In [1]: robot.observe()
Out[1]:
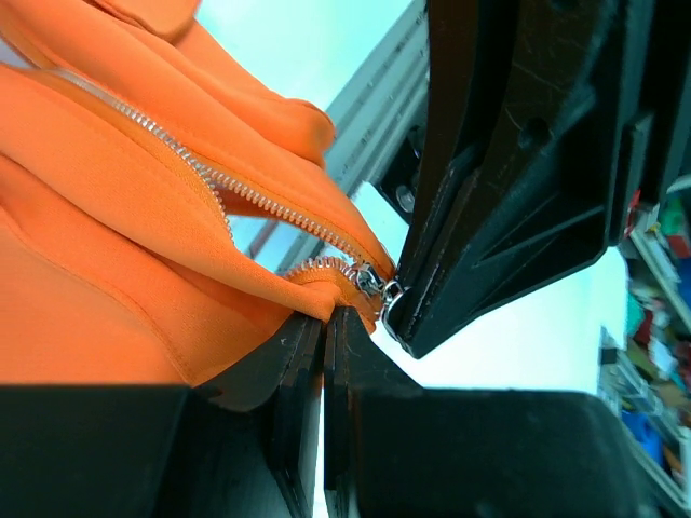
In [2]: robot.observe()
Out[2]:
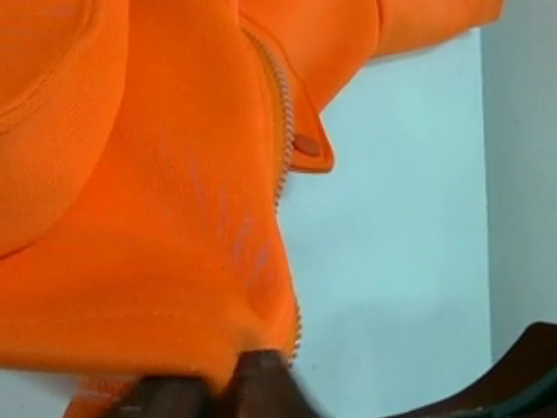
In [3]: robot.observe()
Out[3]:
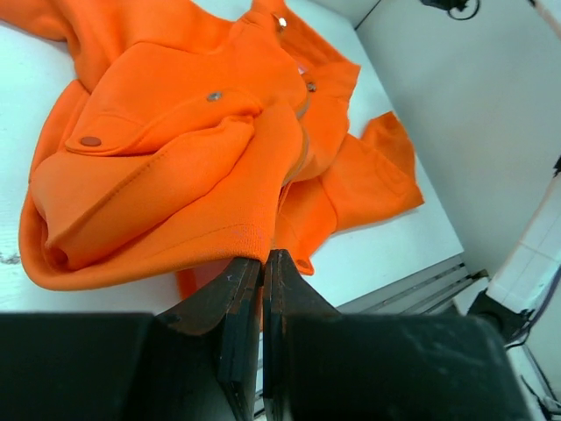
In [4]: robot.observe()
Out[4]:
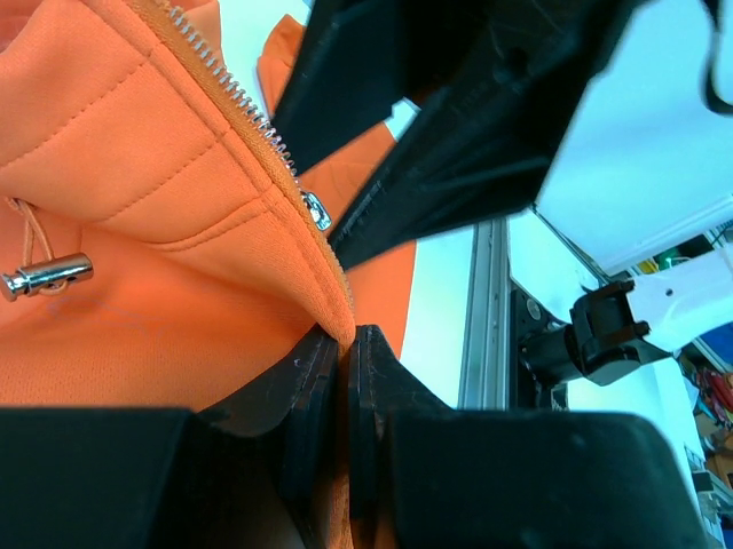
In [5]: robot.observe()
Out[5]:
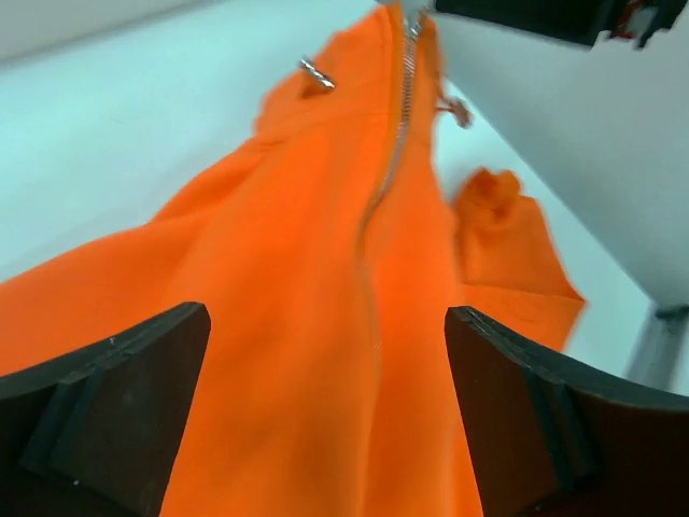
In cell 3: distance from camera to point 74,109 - 35 centimetres
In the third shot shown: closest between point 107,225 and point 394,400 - point 394,400
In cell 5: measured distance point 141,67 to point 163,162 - 12 centimetres
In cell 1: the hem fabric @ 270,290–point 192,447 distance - 8 centimetres
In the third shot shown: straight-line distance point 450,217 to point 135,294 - 77 centimetres
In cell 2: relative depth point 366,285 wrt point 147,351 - 36 centimetres
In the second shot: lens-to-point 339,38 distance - 43 centimetres
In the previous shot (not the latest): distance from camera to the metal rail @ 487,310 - 53 centimetres
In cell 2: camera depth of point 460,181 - 68 centimetres
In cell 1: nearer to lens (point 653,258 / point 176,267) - point 176,267
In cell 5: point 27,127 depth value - 37 centimetres
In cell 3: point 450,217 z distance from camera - 84 centimetres
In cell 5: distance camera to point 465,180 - 56 centimetres
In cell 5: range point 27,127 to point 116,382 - 39 centimetres
